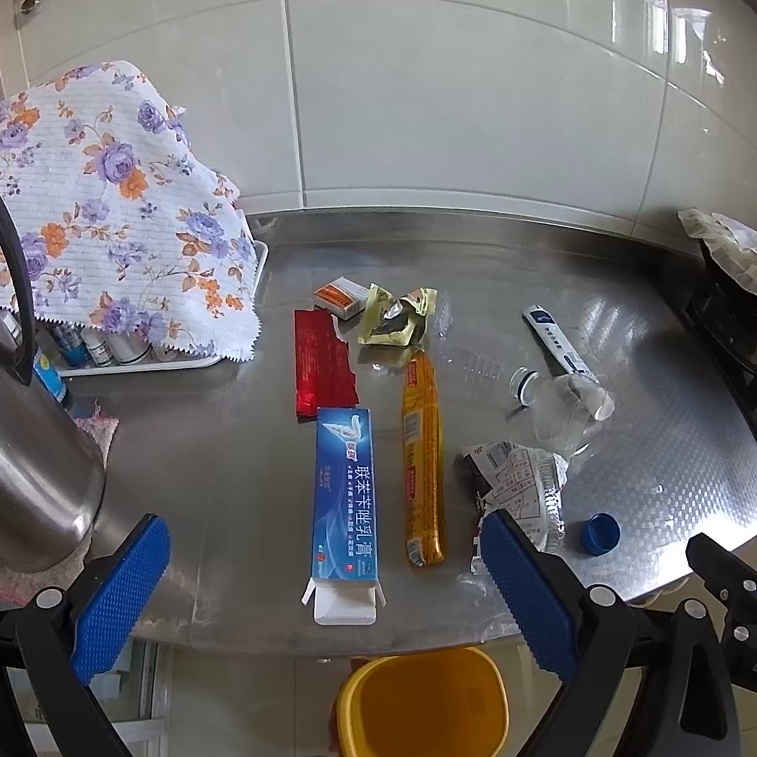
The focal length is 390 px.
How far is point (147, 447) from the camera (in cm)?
31.8
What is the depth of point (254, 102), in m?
0.381
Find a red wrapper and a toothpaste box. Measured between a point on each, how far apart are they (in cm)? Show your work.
Red wrapper: pixel (325, 381), depth ≈ 34.2 cm
Toothpaste box: pixel (343, 584), depth ≈ 23.3 cm
Offset across the image ≈ 14.0 cm
Depth offset = 34.2 − 23.3 = 10.9 cm
Distance = √(offset across the image² + depth offset²) = √(14.0² + 10.9²) = 17.7 cm
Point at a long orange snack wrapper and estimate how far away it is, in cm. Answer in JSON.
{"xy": [419, 411], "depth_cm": 29.8}
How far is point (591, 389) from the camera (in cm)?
30.3
